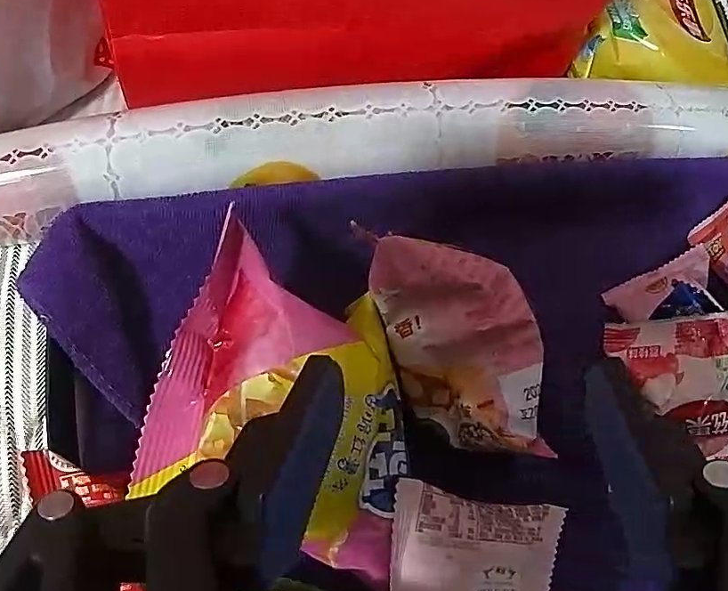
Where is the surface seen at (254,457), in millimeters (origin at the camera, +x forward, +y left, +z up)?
(91, 19, -28)

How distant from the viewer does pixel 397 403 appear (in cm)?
15.8

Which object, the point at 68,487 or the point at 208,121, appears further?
the point at 208,121

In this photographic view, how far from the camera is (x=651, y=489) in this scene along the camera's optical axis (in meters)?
0.074

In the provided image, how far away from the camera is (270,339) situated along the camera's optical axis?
141mm

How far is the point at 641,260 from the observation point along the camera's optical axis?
0.231 metres

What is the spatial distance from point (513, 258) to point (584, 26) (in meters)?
0.116

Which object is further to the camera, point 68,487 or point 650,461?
point 68,487

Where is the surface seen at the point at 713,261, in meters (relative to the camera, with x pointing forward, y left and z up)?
(0.219, -0.163, 0.013)

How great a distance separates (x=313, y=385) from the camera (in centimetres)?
11.0

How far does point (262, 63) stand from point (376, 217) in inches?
3.40

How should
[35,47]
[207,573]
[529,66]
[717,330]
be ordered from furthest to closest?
1. [529,66]
2. [35,47]
3. [717,330]
4. [207,573]

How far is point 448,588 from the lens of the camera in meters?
0.148

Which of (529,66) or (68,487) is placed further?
(529,66)

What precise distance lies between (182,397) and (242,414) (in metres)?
0.021

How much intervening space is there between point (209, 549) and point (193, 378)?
0.078 meters

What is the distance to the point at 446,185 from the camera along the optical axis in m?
0.207

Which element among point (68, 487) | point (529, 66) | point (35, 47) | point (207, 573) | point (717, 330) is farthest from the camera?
point (529, 66)

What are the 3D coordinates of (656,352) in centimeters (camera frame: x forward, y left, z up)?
(17.4, -10.3, -2.3)

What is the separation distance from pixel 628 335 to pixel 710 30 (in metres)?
0.248

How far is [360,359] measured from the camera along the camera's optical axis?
0.146 metres

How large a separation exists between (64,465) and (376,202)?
14.4cm

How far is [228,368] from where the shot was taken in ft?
0.462
